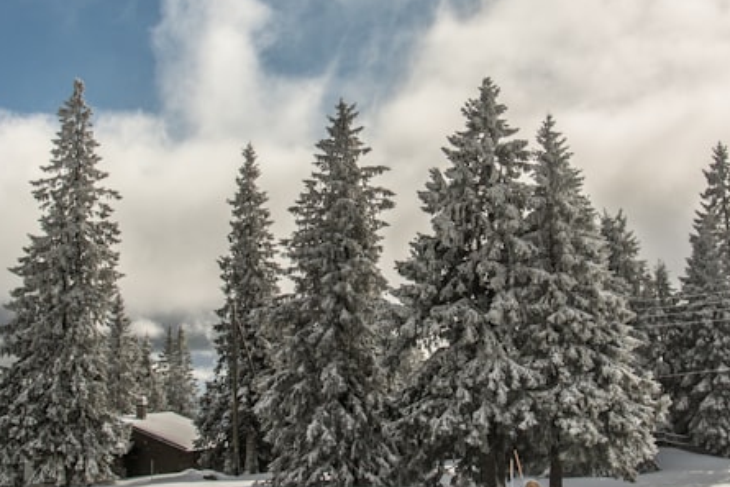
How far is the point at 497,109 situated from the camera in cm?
3011

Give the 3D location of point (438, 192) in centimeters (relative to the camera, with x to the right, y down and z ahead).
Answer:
(252, -172, 3012)

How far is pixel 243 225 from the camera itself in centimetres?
4641

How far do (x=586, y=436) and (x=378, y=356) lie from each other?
8533 millimetres

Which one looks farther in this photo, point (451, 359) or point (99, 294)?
point (99, 294)

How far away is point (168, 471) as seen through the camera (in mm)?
55878

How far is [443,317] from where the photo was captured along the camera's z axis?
2899 cm

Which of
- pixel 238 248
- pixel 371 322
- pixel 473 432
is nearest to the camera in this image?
pixel 473 432

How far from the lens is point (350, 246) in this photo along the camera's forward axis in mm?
35047

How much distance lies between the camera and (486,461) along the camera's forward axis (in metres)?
29.0

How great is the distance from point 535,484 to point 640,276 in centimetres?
2650

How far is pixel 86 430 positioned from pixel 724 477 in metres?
27.5

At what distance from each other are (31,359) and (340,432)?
46.0 ft

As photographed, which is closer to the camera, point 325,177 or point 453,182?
point 453,182

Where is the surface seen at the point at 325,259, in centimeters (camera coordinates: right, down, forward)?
(-148, 62, 3478)

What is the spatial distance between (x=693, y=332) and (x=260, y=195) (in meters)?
24.0

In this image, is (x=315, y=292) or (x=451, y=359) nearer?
(x=451, y=359)

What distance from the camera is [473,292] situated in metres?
30.0

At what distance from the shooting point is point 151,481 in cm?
4208

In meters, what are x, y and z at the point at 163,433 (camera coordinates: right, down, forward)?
(-12.20, 11.53, 56.01)

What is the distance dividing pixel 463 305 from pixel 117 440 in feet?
60.8

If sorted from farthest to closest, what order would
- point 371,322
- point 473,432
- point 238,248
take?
1. point 238,248
2. point 371,322
3. point 473,432

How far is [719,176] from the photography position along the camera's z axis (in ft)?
172
